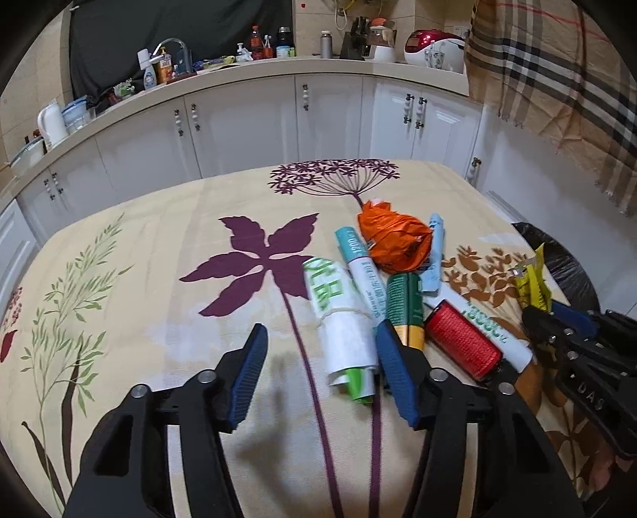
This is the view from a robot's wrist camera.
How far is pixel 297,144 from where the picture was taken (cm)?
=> 96 cm.
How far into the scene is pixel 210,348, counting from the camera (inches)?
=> 5 in.
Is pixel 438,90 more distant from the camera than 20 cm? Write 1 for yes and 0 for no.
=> 1
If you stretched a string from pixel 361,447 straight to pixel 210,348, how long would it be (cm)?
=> 11 cm.
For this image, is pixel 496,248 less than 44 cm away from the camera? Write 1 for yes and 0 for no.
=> 1
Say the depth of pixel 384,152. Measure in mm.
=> 967 mm.
